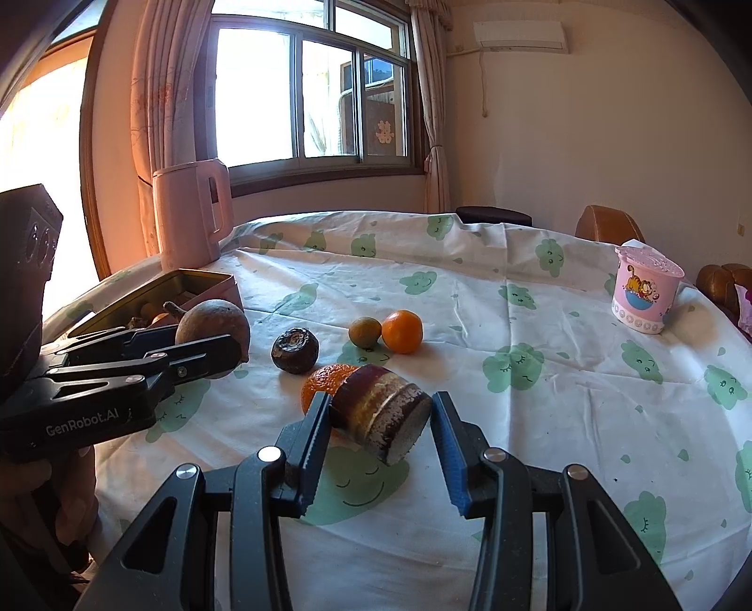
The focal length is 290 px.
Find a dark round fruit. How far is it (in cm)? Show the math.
Pixel: (296, 348)
Edge pixels: (287, 372), (303, 328)
Apparent size = √((303 - 287)² + (372 - 328)²) = 47 px
True size ≈ 3.7 cm
Distance = focal length × true size / apparent size = 290 × 3.7 / 47 = 22.8 cm
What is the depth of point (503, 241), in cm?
38.2
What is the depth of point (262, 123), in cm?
116.7
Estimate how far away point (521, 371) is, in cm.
20.1
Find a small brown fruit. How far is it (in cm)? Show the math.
Pixel: (364, 332)
Edge pixels: (357, 346), (371, 317)
Apparent size = √((371 - 357)² + (346 - 317)²) = 32 px
True size ≈ 2.6 cm
Distance = focal length × true size / apparent size = 290 × 2.6 / 32 = 23.6 cm
